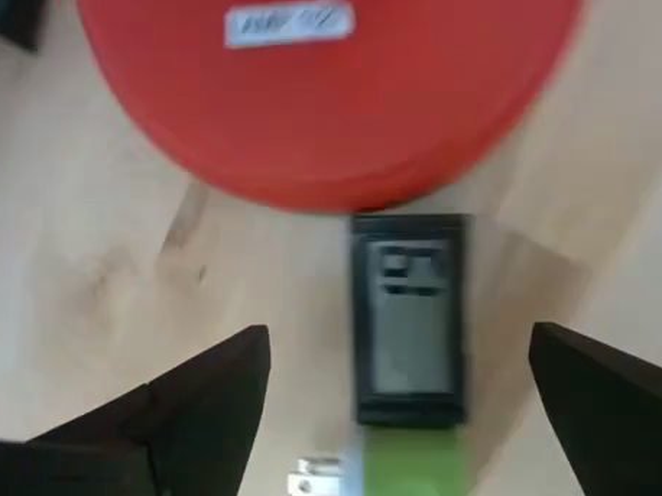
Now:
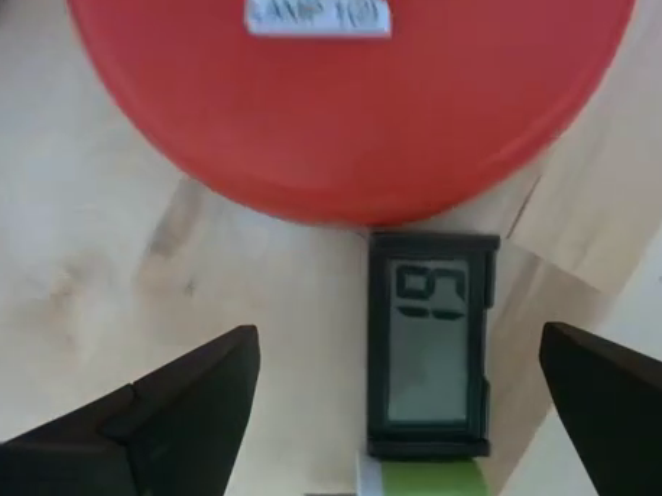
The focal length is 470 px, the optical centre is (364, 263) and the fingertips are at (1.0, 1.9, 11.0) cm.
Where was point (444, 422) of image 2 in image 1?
[427, 392]
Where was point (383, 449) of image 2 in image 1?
[370, 417]
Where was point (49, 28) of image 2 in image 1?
[78, 55]
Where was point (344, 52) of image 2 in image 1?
[312, 55]
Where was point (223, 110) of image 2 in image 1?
[211, 114]
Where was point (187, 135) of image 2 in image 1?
[183, 139]
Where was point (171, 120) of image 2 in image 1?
[170, 127]
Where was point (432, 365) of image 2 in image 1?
[414, 338]
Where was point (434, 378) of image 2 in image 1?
[416, 351]
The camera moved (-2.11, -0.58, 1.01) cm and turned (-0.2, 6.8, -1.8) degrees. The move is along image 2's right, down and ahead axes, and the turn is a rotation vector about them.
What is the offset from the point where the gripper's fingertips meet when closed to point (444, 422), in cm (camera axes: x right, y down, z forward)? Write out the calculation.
Match in image 1: (427, 392)
Lens distortion: small
With the camera's turn undone = (427, 392) rotated by (0.2, -6.8, 1.8) degrees = (367, 390)
Parallax in x = 367 − 444 = -77 px
Pixels from centre = 367 − 364 = 3 px
Depth = (focal length × move right − pixels from centre × move ahead) ÷ parallax = (470 × (-2.11) − 3 × 1.01) ÷ (-77) = (-991.7 − 3.03) ÷ (-77) = -994.73 ÷ (-77) = 12.9 cm
Right of the camera = (x − centre x) × depth ÷ focal length = (444 − 364) × 12.9 ÷ 470 = 2.2 cm
Down from the camera = (y − centre y) × depth ÷ focal length = (422 − 263) × 12.9 ÷ 470 = 4.4 cm
Offset = (right, down, depth) − fingertips = (2.2, 4.4, 12.9) − (1.0, 1.9, 11.0) = (1.2, 2.5, 1.9) cm
Between the fingers? no
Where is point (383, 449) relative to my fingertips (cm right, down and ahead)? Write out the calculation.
Match in image 1: (370, 417)
Lens distortion: small
With the camera's turn undone = (370, 417) rotated by (0.2, -6.8, 1.8) degrees = (309, 415)
Parallax in x = 309 − 383 = -74 px
Pixels from centre = 309 − 364 = -55 px
Depth = (focal length × move right − pixels from centre × move ahead) ÷ parallax = (470 × (-2.11) − (-55) × 1.01) ÷ (-74) = (-991.7 − (-55.55)) ÷ (-74) = -936.15 ÷ (-74) = 12.7 cm
Right of the camera = (x − centre x) × depth ÷ focal length = (383 − 364) × 12.7 ÷ 470 = 0.5 cm
Down from the camera = (y − centre y) × depth ÷ focal length = (449 − 263) × 12.7 ÷ 470 = 5.0 cm
Offset = (right, down, depth) − fingertips = (0.5, 5.0, 12.7) − (1.0, 1.9, 11.0) = (-0.5, 3.1, 1.7) cm
Between the fingers? no
